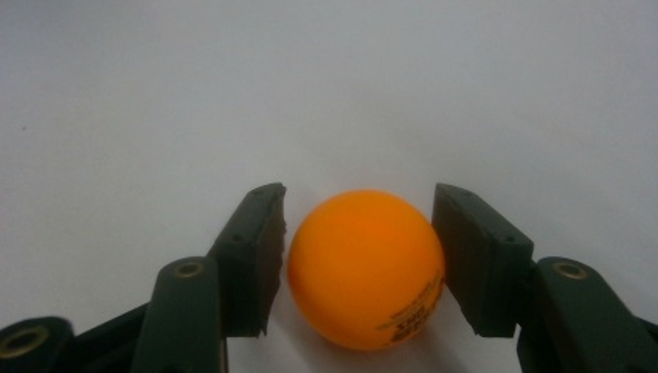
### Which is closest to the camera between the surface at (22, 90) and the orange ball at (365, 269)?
the orange ball at (365, 269)

